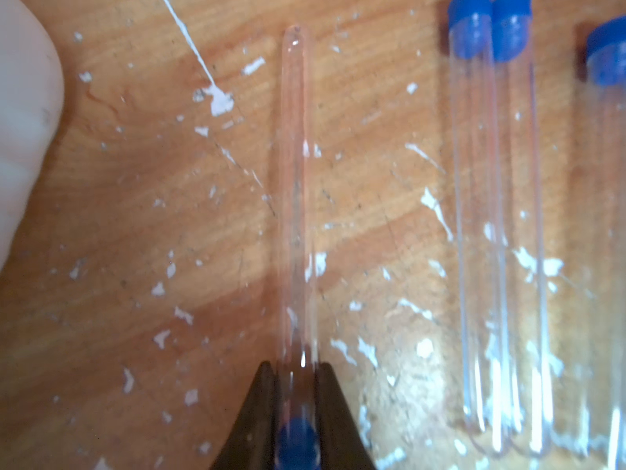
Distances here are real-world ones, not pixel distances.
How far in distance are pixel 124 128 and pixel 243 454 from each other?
0.371ft

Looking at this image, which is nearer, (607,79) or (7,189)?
(7,189)

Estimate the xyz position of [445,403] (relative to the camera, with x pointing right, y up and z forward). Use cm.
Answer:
(4.9, -5.8, 10.1)

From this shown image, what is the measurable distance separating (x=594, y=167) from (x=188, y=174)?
166 mm

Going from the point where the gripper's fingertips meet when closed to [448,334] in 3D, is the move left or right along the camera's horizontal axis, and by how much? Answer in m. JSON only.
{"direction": "right", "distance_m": 0.056}

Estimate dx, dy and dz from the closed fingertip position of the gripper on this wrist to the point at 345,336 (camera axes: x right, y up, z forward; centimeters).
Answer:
(1.7, 1.2, 0.4)

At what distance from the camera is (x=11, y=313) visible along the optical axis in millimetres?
90

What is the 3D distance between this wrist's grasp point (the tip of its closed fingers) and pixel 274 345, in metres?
0.01

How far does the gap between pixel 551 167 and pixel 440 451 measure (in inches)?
4.44

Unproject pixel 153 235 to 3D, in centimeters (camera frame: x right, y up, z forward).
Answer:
(-6.1, 0.0, 9.8)

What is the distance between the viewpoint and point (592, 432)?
10.5 centimetres

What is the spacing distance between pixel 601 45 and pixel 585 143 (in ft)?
0.12

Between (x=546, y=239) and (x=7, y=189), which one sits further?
(x=546, y=239)

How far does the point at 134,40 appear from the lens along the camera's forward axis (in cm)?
10.4

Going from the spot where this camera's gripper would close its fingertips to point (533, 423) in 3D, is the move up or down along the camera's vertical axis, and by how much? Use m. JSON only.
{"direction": "down", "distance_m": 0.017}

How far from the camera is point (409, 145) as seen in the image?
4.31 inches

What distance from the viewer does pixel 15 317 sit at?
90mm

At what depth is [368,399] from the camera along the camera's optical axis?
0.326 ft

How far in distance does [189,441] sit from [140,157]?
10.1 cm

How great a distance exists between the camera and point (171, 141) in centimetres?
10.2

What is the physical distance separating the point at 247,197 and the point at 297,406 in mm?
75

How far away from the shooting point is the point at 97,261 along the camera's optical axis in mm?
95

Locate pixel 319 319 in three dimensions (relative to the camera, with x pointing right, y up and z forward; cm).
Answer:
(0.2, -3.0, 10.1)

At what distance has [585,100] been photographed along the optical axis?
0.12 metres
